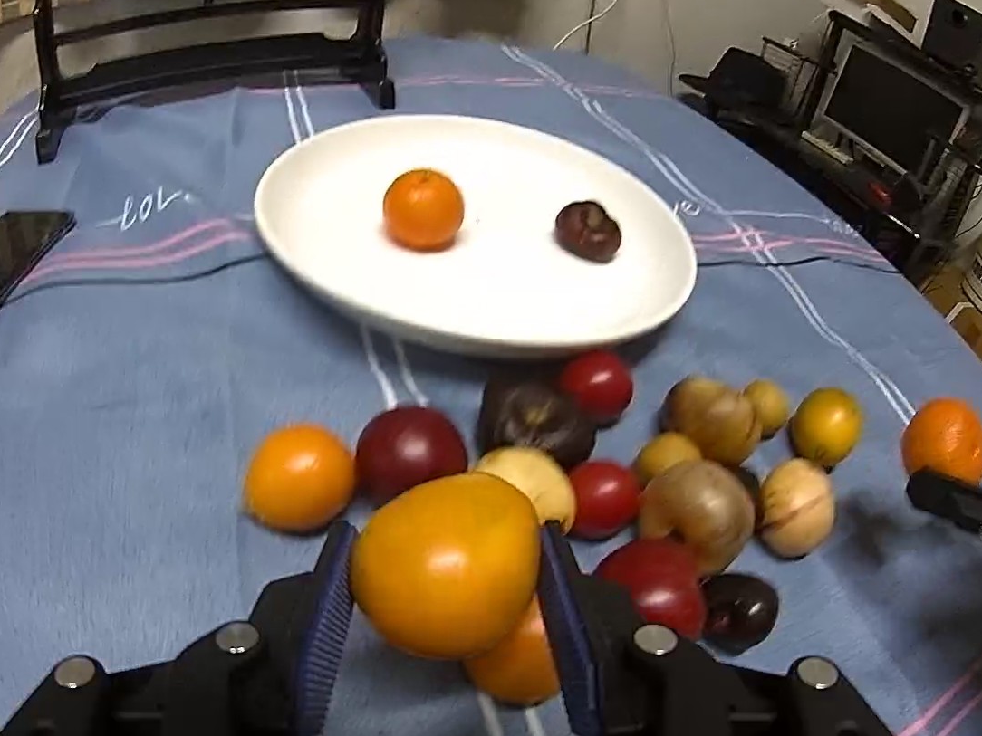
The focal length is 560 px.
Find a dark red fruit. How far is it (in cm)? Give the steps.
Location: (410, 444)
Edges: (356, 468), (457, 429)
Apparent span = √((457 − 356)² + (468 − 429)²) = 108 px
Actual span ≈ 3.7 cm
Distance = focal length × actual span / apparent span = 560 × 3.7 / 108 = 19.2 cm
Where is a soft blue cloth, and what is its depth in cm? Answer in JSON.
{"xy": [8, 578], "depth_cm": 14.9}
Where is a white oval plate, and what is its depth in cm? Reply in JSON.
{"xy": [501, 292], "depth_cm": 29.0}
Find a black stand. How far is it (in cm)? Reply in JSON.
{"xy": [355, 56], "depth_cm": 50.8}
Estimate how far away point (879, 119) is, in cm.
103.6
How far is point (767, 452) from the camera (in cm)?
23.8
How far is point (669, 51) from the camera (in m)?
1.21
